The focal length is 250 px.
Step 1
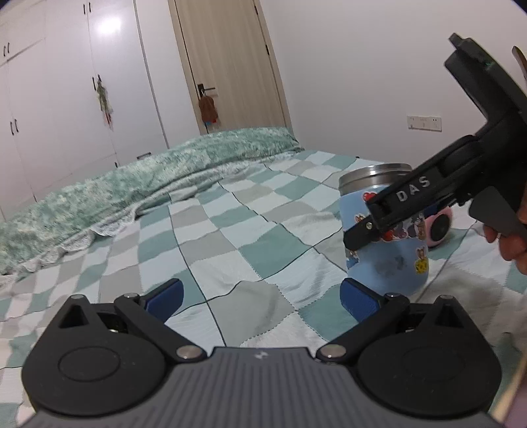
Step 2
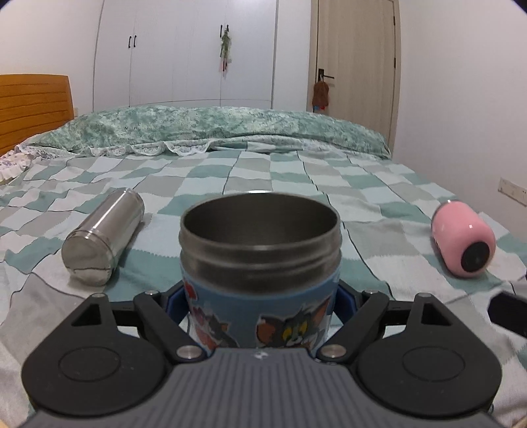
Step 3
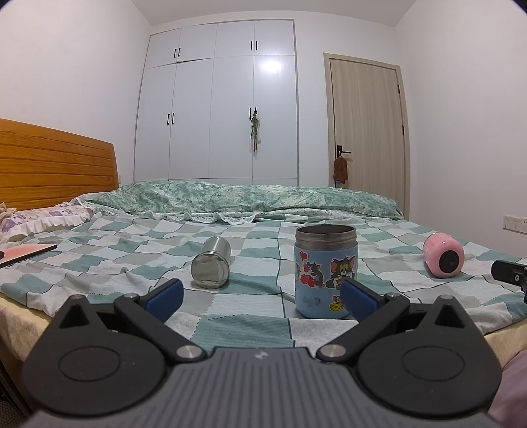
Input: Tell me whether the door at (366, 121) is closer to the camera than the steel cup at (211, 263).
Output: No.
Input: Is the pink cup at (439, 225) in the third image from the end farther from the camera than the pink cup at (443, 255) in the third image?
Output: No.
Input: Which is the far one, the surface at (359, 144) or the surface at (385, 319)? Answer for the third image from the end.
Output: The surface at (359, 144).
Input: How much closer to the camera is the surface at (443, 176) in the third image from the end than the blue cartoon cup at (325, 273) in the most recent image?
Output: 156 millimetres.
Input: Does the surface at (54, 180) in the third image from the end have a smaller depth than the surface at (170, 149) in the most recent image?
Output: Yes.
